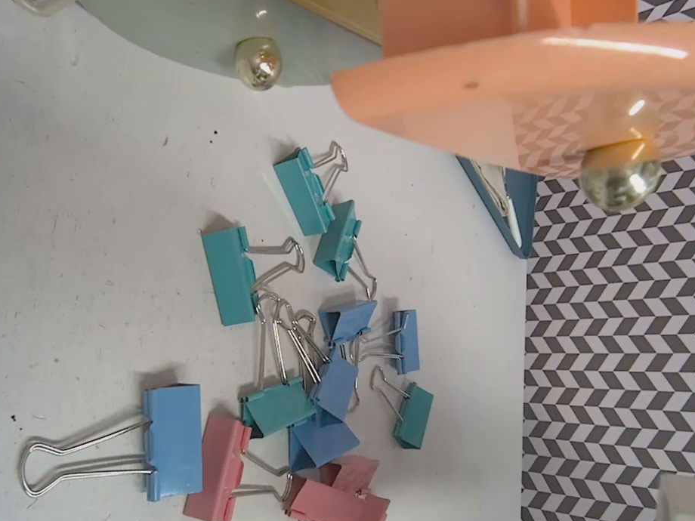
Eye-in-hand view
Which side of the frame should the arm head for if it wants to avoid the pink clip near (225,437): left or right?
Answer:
right
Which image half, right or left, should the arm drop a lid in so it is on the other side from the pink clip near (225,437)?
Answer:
right
